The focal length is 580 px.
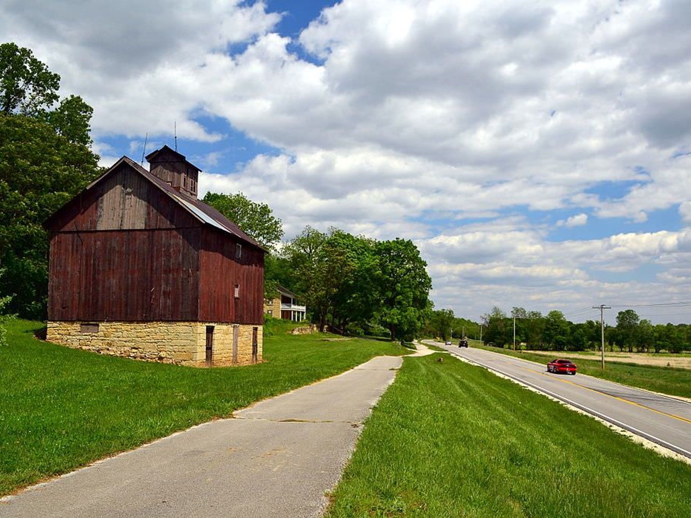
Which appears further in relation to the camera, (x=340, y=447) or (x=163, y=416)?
(x=163, y=416)

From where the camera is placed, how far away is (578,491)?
10558 millimetres

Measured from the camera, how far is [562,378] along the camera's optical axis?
1916 inches

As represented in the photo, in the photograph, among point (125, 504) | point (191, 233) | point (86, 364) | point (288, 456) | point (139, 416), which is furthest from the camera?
point (191, 233)

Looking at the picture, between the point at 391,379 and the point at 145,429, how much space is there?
15364mm

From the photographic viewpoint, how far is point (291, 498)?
739 cm

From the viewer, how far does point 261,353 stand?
120ft

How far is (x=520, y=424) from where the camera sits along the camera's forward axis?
18.9 meters

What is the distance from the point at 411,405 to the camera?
1661 centimetres

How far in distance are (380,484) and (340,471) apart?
2.90ft

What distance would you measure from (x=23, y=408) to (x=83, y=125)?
4186cm

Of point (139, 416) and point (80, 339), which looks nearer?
point (139, 416)

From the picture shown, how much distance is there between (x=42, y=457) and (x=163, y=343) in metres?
19.9

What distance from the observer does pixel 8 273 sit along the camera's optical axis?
4077 centimetres

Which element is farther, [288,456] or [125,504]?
[288,456]

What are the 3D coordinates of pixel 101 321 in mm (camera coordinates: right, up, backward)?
(-12348, -3183, -29261)

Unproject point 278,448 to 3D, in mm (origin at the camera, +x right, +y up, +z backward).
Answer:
(-1199, -3411, -10376)

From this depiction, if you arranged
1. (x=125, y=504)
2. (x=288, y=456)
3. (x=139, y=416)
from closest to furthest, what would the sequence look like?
(x=125, y=504)
(x=288, y=456)
(x=139, y=416)

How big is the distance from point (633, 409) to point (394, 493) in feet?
85.7

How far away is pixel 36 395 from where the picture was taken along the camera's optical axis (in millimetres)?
15179

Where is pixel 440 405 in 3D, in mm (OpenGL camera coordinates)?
(2917, -4507, -17700)

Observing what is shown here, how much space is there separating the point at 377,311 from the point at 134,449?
70177 mm

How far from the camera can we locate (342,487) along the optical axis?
7.86 meters
